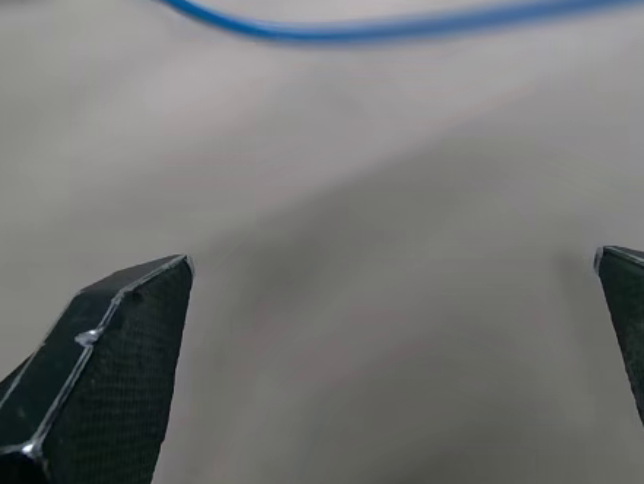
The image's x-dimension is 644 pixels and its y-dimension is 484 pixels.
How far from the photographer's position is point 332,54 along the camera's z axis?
18.9 cm

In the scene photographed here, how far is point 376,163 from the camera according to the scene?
0.145m

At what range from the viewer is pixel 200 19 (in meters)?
0.225

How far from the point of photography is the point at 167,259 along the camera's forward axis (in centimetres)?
9.5

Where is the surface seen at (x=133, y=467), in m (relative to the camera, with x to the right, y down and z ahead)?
(-0.024, 0.029, 0.076)

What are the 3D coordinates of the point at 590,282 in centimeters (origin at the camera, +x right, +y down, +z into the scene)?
(4.8, 0.7, 10.2)

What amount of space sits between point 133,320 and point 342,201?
2.74 inches

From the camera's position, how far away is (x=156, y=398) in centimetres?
8.5

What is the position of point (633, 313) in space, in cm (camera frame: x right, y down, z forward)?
(4.7, 1.1, 8.6)

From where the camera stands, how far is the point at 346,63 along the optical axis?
184mm

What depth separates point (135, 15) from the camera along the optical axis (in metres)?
0.237

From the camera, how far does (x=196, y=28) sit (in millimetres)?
220

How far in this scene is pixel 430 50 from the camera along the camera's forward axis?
18.0 cm
